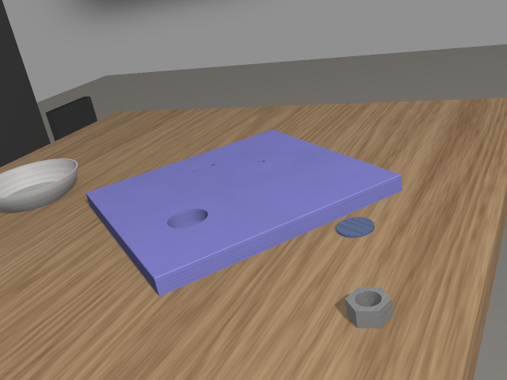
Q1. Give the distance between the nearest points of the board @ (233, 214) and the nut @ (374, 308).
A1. 0.084 metres

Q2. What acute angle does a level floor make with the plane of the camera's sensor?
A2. 67°

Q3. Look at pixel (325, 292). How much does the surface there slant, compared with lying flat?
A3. 0°

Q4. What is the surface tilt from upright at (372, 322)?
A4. 0°

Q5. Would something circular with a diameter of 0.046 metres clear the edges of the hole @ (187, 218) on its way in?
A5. no

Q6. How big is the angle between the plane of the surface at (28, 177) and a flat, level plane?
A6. 51°

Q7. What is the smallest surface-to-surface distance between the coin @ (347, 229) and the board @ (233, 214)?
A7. 0.007 metres

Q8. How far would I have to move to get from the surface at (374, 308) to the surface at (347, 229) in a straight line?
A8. 0.095 metres

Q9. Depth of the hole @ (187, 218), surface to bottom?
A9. 0.010 metres

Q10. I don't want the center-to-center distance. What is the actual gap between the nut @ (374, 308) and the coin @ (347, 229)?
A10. 0.069 metres

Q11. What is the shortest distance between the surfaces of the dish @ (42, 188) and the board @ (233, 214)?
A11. 0.033 metres

